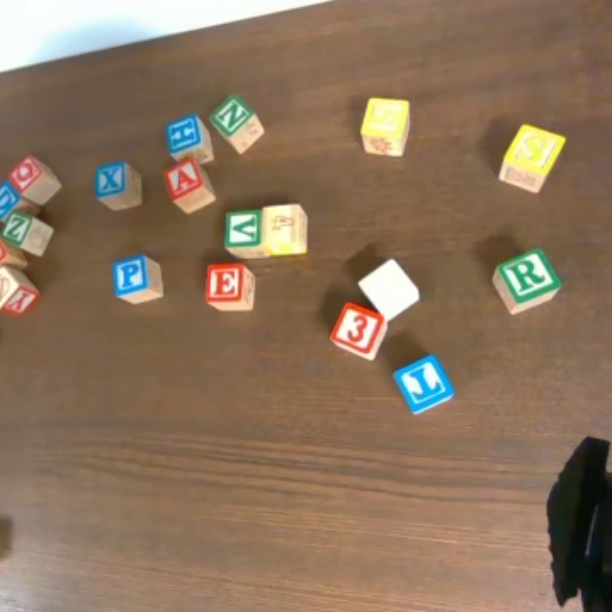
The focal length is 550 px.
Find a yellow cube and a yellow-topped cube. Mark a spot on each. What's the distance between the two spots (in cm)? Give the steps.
Yellow cube: pixel (284, 220), depth: about 42.7 cm
Yellow-topped cube: pixel (386, 124), depth: about 41.9 cm
Difference in the image plane: about 10.5 cm
Depth difference = 42.7 - 41.9 = 0.8 cm
Straight-line distance = sqrt(difference in the image plane^2 + depth difference^2) = sqrt(10.5^2 + 0.8^2) = 10.5 cm
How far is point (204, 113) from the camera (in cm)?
51.0
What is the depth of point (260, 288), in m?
0.456
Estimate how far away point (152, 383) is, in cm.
46.8
